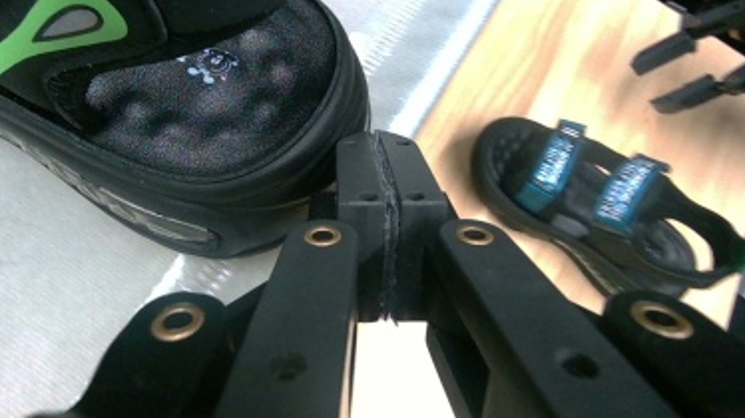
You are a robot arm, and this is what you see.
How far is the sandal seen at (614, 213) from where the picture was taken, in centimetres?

25.6

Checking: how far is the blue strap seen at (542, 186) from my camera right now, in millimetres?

279

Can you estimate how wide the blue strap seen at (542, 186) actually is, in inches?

0.8

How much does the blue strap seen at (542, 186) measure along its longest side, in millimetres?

69

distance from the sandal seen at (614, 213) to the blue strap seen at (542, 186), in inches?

1.7

